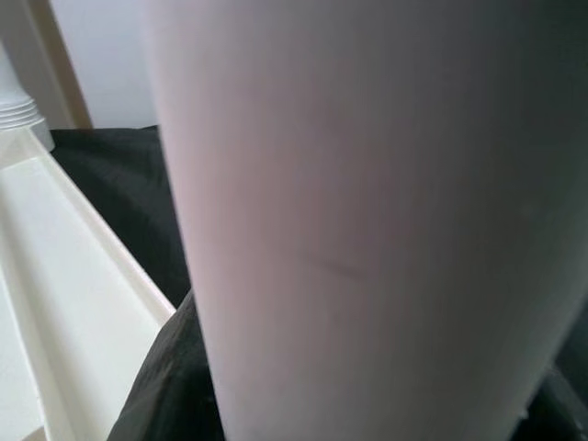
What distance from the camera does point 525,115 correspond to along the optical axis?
0.04 m

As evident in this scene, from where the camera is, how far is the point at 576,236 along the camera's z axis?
56 millimetres

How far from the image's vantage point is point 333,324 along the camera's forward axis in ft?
0.17

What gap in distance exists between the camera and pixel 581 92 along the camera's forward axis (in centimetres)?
4.1

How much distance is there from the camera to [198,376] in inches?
2.44

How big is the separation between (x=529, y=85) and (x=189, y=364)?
2.46 inches

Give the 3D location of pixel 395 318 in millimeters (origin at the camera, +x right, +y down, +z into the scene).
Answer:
(14, 13, 50)

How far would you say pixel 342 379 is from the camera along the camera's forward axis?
0.182ft

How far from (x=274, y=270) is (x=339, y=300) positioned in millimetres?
11

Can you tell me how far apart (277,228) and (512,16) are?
0.119ft

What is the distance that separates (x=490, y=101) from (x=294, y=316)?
38 mm

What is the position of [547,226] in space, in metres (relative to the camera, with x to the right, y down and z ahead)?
(0.035, 0.001, 0.051)

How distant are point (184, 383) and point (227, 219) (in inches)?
1.11

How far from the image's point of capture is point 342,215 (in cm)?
4.8

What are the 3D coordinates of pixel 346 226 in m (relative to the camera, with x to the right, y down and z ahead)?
(0.007, 0.001, 0.048)

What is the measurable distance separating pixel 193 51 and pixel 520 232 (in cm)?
5.9

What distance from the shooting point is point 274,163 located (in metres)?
0.05

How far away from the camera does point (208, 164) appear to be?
5.3 cm
